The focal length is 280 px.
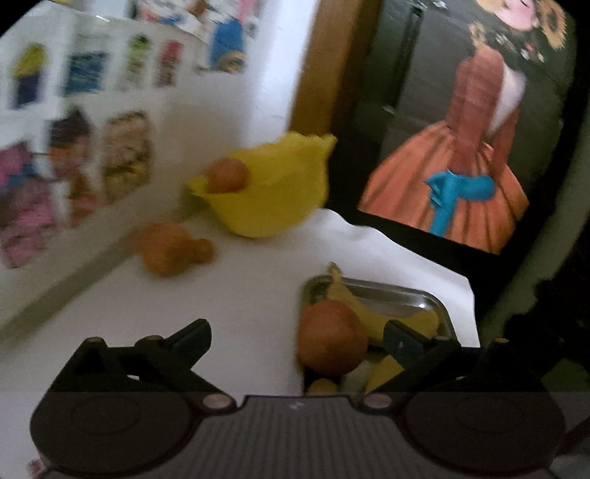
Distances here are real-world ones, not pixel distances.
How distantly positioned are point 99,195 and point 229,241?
195 millimetres

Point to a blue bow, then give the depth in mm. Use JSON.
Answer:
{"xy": [454, 192], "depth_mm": 717}

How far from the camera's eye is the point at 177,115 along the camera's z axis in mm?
296

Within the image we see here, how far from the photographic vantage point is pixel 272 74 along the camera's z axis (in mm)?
438

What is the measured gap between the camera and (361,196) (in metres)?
0.766

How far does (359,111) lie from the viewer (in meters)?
0.622

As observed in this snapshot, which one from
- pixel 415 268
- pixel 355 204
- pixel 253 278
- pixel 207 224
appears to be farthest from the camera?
pixel 355 204

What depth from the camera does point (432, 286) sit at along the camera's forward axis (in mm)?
413

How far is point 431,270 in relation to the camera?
452 millimetres

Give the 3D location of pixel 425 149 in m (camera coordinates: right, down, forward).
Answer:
(0.356, -0.292, 0.657)

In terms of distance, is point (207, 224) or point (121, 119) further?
point (207, 224)

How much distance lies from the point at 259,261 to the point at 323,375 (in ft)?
0.599

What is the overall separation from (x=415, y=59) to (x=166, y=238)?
2.293ft

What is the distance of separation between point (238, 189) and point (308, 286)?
0.567 ft

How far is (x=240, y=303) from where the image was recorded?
0.983ft

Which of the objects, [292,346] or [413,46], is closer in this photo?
[292,346]

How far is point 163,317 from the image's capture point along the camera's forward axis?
10.05 inches

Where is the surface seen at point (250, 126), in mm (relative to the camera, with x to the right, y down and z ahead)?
(-91, -251, 487)
